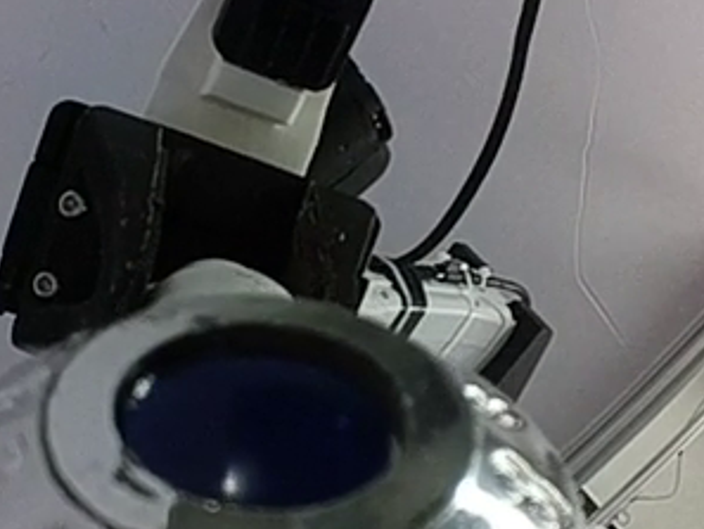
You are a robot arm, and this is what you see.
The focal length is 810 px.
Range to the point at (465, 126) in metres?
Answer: 0.731 m
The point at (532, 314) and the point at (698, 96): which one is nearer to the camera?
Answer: the point at (532, 314)
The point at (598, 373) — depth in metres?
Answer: 0.800 m
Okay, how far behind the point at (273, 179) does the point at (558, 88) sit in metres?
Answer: 0.520 m
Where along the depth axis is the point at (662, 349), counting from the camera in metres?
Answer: 0.806 m
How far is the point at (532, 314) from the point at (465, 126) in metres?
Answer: 0.259 m
